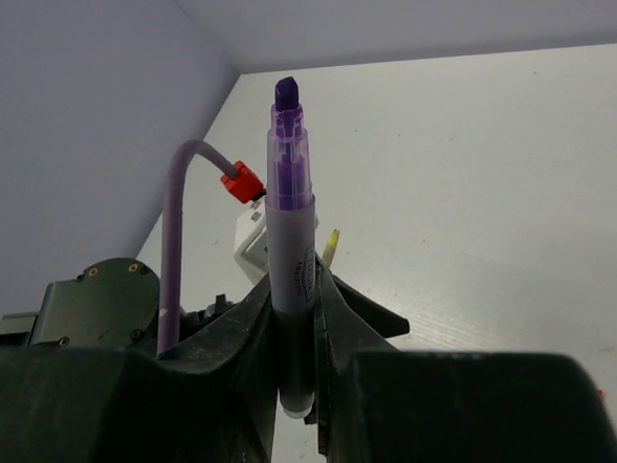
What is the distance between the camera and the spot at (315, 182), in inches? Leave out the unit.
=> 26.2
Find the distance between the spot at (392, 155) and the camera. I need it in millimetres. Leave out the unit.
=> 599
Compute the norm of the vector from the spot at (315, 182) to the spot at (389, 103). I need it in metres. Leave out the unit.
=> 0.172
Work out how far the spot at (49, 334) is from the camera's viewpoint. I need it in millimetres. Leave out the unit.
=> 205
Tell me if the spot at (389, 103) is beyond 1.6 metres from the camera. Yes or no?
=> No.
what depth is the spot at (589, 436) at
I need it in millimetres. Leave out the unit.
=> 30
